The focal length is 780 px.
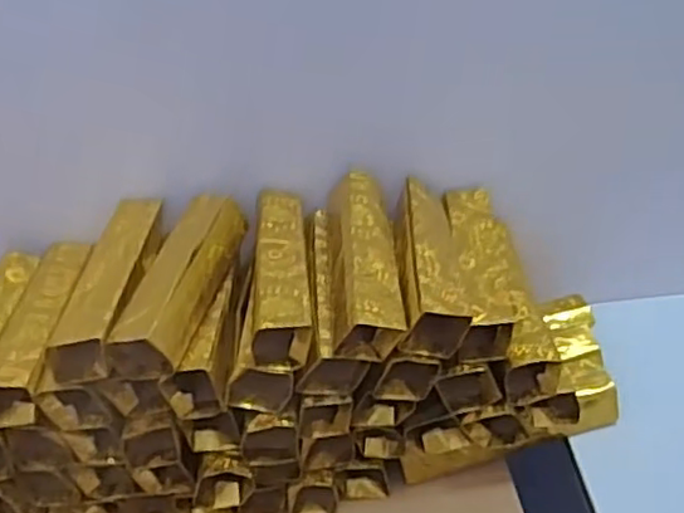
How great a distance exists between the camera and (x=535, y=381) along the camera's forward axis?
1.408 feet

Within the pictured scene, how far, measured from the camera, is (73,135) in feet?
3.476

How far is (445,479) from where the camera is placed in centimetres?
46.7

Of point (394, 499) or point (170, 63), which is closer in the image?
point (394, 499)

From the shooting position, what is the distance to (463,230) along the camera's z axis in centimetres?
46.8

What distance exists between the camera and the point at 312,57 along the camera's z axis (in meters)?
1.165

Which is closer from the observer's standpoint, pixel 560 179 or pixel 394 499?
pixel 394 499

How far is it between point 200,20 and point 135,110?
0.516 feet

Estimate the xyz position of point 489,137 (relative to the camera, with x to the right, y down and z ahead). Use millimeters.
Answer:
(216, -174, 1143)

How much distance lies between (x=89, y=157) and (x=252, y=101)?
0.251m

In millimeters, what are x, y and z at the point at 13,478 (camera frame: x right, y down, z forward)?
(-177, 119, 424)

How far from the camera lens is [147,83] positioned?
110.7cm

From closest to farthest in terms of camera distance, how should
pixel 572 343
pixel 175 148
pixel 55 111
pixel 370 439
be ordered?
pixel 370 439
pixel 572 343
pixel 55 111
pixel 175 148

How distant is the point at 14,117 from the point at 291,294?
73.5 cm

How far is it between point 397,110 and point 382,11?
14.4 cm

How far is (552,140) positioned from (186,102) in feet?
1.725

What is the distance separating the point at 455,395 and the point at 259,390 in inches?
4.26

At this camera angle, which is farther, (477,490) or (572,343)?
(572,343)

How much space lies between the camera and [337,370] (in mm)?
417

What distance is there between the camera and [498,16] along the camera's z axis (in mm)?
1091

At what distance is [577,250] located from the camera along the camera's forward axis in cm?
108.9

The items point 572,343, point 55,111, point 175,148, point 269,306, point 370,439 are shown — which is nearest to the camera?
point 269,306

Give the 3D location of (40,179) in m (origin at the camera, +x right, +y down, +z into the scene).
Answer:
(-0.397, -0.102, 1.038)
